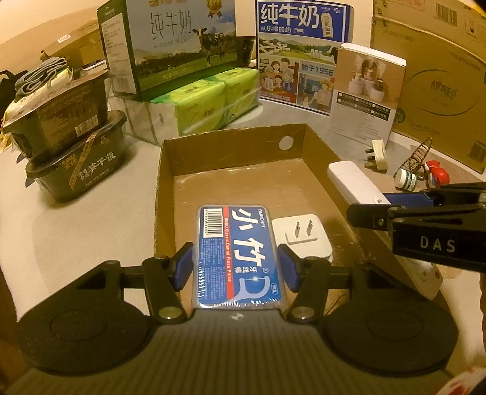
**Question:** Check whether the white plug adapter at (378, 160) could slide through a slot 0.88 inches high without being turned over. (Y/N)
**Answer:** N

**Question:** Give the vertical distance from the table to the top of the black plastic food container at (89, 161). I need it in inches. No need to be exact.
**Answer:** 3

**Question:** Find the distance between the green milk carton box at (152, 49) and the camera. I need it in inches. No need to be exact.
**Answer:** 12

